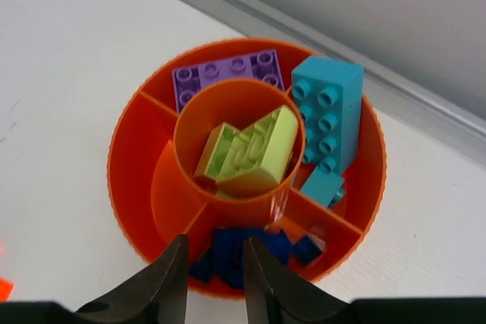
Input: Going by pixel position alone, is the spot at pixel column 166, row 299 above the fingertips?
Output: No.
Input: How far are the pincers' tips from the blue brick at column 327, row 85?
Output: That's about 0.097 metres.
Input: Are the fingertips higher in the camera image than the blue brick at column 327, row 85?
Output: No.
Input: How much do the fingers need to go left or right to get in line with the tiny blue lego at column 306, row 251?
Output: Approximately 0.058 metres right.
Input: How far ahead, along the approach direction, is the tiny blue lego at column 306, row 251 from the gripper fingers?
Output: 0.035 metres along the approach axis.
